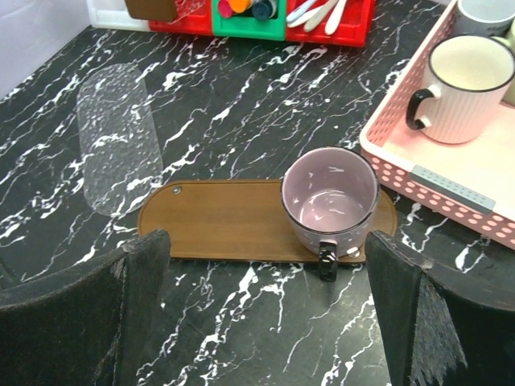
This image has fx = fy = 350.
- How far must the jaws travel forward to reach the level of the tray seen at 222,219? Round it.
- 0.16 m.
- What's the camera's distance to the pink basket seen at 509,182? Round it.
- 0.40 m.
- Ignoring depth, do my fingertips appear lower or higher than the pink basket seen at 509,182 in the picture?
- Lower.
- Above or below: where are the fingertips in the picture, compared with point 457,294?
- Above.
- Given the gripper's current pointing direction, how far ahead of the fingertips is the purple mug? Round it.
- 0.18 m.
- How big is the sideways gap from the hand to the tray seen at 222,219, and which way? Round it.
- Left: 0.06 m.
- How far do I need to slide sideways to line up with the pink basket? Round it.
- Right: 0.27 m.
